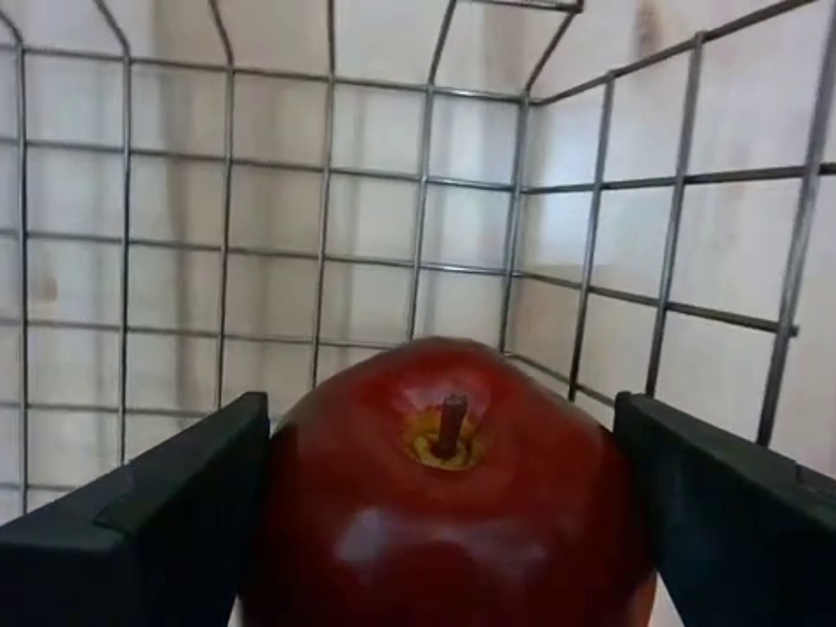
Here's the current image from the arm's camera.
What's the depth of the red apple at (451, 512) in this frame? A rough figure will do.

8 cm

